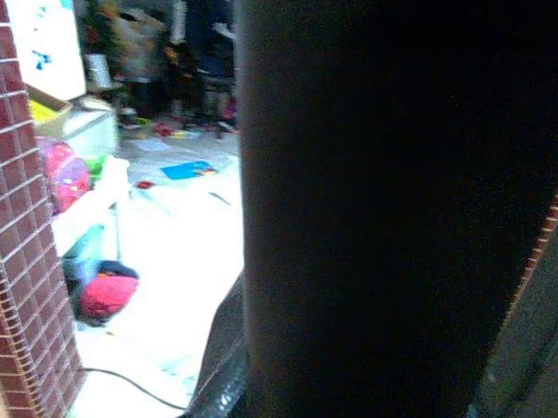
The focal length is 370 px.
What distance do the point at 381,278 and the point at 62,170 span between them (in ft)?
3.260

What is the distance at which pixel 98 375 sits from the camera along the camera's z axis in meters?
0.952

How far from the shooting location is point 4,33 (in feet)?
1.804

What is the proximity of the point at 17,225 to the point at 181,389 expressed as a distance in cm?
56.9

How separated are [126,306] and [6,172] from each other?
2.273 ft

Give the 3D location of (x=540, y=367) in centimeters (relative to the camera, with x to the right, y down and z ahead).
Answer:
(50.8, 30.8, 71.9)

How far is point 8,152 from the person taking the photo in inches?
22.83

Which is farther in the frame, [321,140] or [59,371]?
[59,371]

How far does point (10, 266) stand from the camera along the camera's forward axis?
24.00 inches

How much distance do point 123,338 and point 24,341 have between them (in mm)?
412

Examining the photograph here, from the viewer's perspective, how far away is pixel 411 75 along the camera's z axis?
5.2cm

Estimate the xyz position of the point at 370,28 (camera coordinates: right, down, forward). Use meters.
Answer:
(0.013, -0.025, 0.051)

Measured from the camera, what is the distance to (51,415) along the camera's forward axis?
79.5cm

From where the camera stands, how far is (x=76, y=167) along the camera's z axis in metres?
0.945

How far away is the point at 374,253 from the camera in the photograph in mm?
59

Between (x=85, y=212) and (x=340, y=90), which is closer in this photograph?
(x=340, y=90)

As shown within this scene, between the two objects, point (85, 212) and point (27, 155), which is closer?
point (27, 155)

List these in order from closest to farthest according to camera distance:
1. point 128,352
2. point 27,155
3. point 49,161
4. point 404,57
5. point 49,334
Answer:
point 404,57 → point 27,155 → point 49,334 → point 49,161 → point 128,352

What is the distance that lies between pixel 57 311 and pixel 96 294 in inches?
13.18

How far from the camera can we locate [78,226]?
93.0 cm

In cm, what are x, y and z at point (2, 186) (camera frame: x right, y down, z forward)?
(-42.5, -3.4, 57.2)

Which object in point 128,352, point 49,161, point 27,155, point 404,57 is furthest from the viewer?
point 128,352

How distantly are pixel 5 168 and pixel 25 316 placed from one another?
0.891ft
